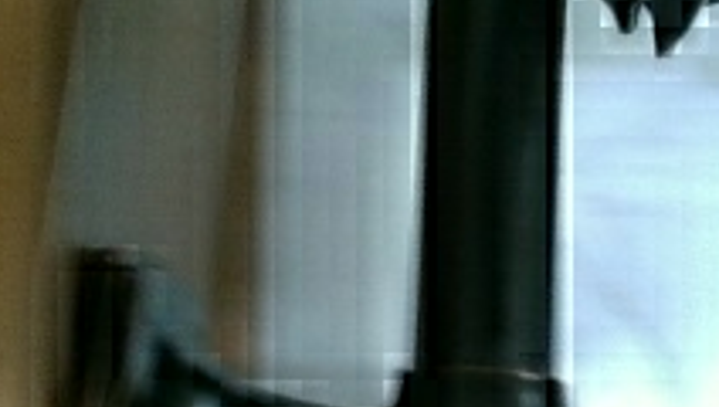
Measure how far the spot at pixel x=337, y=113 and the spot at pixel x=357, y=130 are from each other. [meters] Straight line: 0.006 meters.
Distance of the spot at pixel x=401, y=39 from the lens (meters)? Estimated at 0.243 meters.
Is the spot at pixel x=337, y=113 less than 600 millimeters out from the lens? Yes.
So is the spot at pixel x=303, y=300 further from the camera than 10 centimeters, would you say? Yes.
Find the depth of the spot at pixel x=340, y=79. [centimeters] Estimated at 24.2 centimeters.
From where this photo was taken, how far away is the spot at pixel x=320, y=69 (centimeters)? About 24.3 centimeters.
